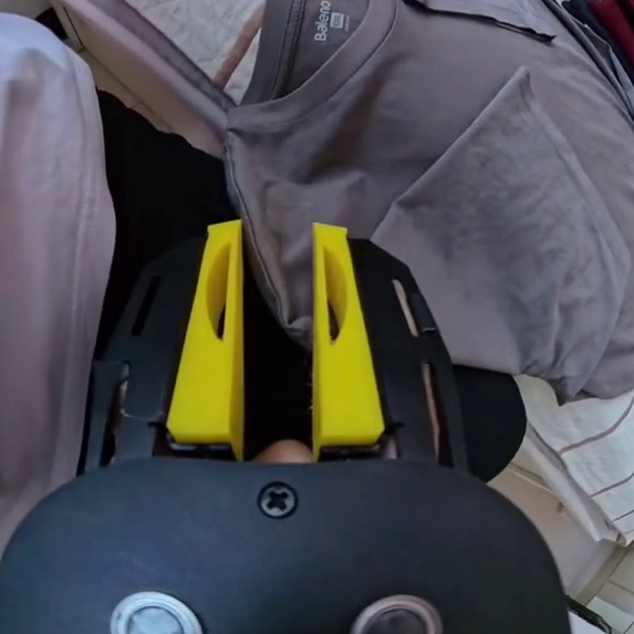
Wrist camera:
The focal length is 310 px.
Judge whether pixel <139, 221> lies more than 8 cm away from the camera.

Yes

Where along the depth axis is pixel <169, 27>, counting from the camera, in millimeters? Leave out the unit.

165

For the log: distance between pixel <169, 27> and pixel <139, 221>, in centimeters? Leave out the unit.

19.8

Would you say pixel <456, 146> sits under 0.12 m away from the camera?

No

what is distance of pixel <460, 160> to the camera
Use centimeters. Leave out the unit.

16.7

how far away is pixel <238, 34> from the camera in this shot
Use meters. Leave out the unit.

0.162

